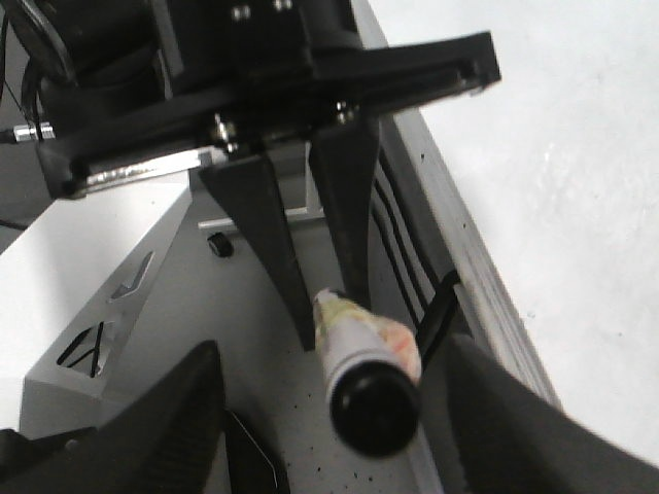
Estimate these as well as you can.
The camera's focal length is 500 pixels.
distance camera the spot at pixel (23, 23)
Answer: That's 332mm.
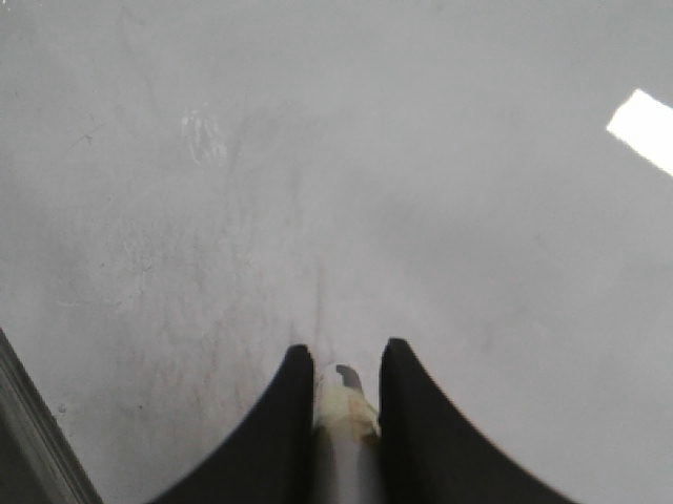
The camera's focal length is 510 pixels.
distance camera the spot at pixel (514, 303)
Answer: That's 188mm.
